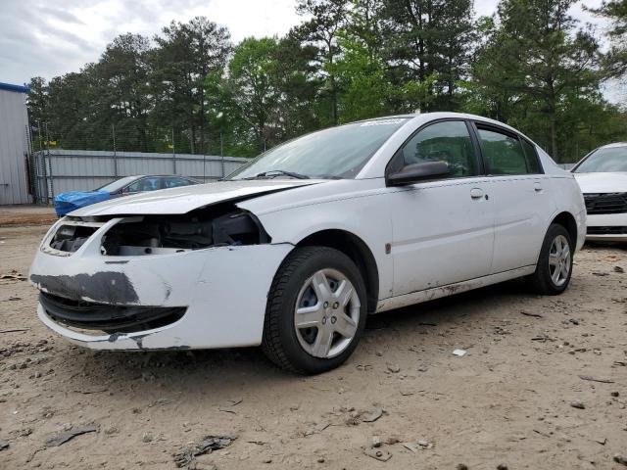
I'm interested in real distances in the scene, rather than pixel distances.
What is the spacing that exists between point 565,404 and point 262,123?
5043cm

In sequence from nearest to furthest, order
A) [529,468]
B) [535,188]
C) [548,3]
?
[529,468], [535,188], [548,3]

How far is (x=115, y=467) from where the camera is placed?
6.66ft

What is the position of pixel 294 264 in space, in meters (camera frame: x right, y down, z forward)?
(-0.10, 0.16, 2.75)

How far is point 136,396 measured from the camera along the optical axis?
2695 mm

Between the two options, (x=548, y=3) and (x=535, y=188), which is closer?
(x=535, y=188)

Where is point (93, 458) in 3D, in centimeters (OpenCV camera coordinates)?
(-89, 90, 210)

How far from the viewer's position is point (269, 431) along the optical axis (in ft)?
7.55

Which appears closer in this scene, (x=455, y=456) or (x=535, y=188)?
(x=455, y=456)

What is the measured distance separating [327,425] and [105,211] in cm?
161

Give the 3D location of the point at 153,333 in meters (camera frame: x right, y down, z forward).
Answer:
(-0.77, 0.47, 2.50)

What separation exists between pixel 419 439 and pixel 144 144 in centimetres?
2445

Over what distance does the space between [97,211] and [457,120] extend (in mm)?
2725

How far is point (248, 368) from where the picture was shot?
302 cm

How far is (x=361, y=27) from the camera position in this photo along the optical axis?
122 feet

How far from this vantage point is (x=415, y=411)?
97.2 inches

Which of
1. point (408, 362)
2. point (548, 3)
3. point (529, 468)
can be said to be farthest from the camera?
point (548, 3)

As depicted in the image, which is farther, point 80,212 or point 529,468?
point 80,212

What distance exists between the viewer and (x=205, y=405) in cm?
257

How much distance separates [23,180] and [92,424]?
2281 centimetres

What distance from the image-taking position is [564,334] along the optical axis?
11.9 ft

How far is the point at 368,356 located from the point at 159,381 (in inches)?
48.7

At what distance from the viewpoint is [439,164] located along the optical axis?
3.25m
